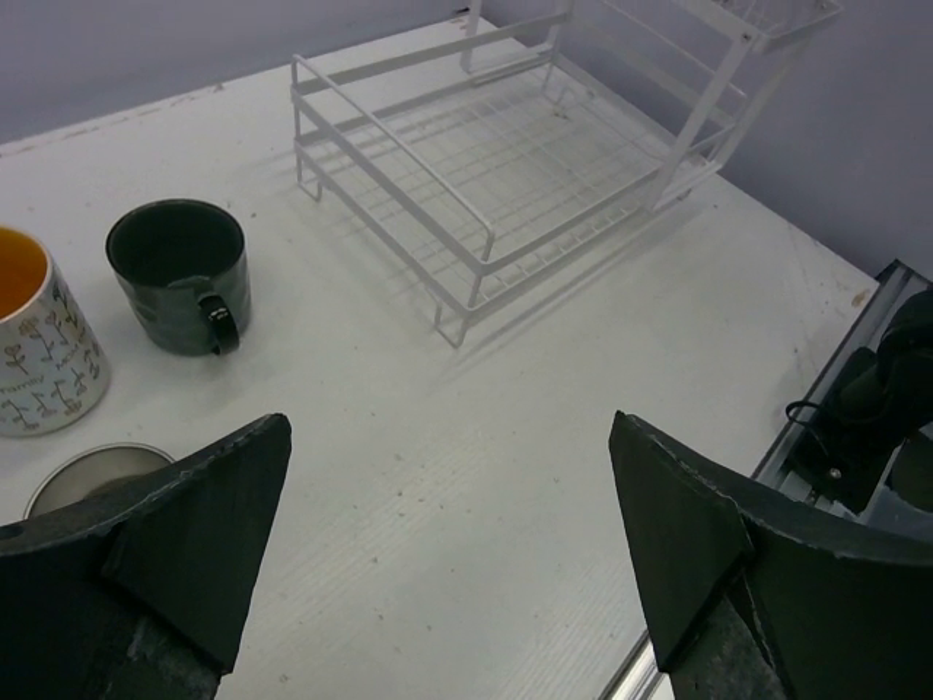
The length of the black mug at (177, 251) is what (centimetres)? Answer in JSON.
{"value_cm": 11.7}
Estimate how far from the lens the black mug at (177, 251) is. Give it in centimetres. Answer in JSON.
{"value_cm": 44.9}
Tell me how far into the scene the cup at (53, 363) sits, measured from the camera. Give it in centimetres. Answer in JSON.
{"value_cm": 34.9}
